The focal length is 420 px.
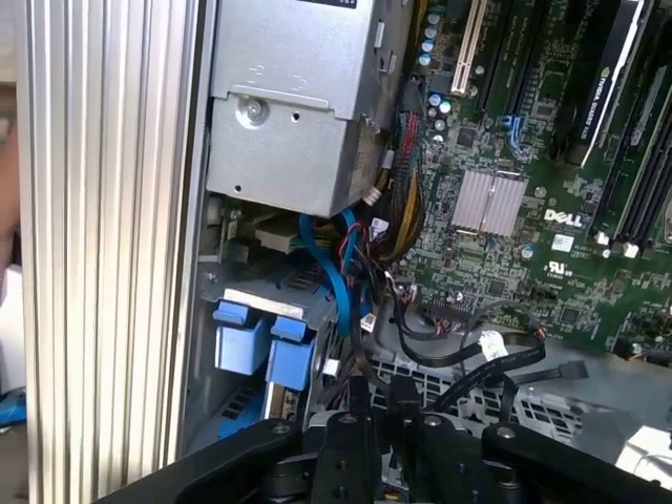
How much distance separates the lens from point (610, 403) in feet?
1.095

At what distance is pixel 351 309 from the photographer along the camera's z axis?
256 millimetres

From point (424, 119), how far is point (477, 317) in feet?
0.546

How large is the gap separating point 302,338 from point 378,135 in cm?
13.3

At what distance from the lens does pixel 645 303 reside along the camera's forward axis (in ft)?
0.986

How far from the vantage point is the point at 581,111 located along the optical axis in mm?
224

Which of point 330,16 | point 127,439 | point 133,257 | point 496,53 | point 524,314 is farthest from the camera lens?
point 524,314

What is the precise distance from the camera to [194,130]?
194 millimetres

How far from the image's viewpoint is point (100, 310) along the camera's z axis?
223 mm

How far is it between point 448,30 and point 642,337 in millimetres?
263

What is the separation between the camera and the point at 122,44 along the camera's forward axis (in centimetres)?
18.1

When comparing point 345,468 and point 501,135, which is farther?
point 501,135

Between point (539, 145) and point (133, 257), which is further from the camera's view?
point (539, 145)

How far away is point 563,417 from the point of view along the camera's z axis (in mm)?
330

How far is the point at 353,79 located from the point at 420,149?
0.081 m

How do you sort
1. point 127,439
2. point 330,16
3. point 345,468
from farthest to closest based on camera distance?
1. point 127,439
2. point 330,16
3. point 345,468

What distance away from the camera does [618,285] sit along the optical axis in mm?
300

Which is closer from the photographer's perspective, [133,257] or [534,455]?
[534,455]

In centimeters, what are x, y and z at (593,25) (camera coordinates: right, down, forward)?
(15.4, -13.9, 24.7)

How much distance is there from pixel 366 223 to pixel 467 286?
0.308 ft

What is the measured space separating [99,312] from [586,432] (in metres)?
0.329

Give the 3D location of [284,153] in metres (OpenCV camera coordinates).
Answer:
(-0.024, -0.046, 0.185)

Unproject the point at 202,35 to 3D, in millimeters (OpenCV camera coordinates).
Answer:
(-57, -94, 175)
